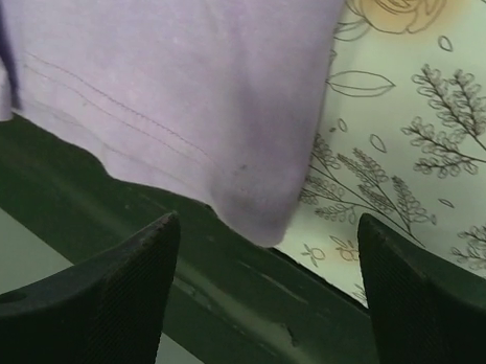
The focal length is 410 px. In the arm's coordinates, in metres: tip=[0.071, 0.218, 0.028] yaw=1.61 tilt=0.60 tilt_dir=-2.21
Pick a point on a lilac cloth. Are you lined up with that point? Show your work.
Lilac cloth: pixel (167, 35)
Going straight down, the gripper lands at: (283, 205)
Error right in the picture ≈ -0.051 m
Error up in the picture ≈ 0.059 m
Picture right, in the arm's axes = (cos(yaw), sin(yaw)) = (cos(1.61), sin(1.61)) = (-0.039, 0.999)
Picture up, in the arm's axes = (-sin(yaw), cos(yaw)) = (-0.999, -0.039)
Move = error right × picture right + error up × picture up = -0.051 × (-0.039, 0.999) + 0.059 × (-0.999, -0.039) = (-0.057, -0.053) m
New position = tip + move = (0.071, 0.218) + (-0.057, -0.053) = (0.014, 0.165) m
Distance to move = √((-0.057)² + (-0.053)²) = 0.078 m
Lined up (within 0.02 m)? 0.078 ≥ 0.02, so no
